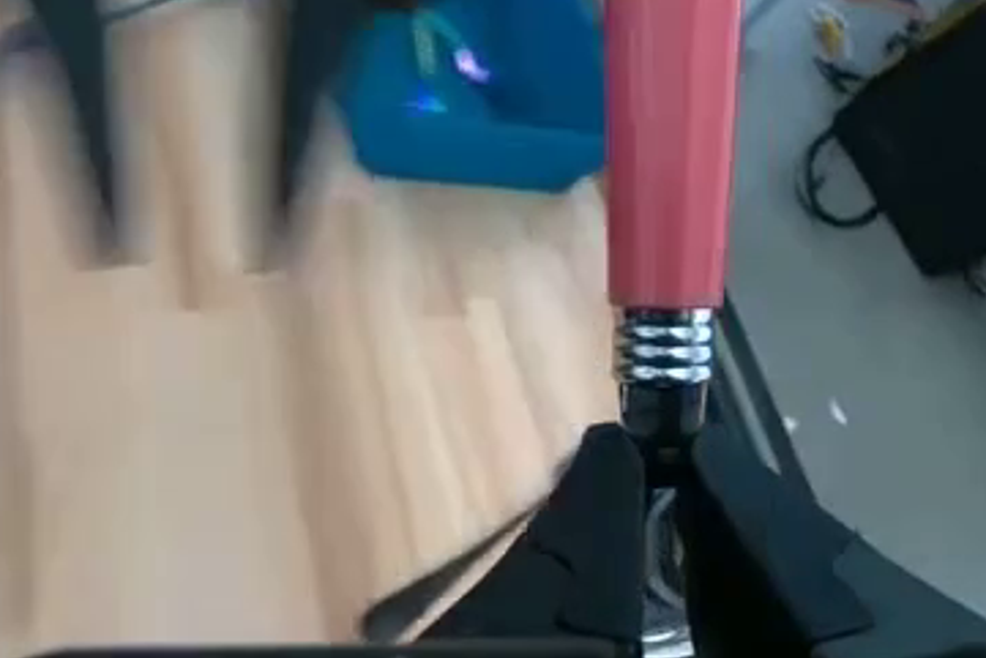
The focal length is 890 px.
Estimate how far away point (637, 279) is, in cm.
10.1
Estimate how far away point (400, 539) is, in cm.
43.6
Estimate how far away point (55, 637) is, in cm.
34.0
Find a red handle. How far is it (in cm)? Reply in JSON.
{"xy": [675, 58], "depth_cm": 9.6}
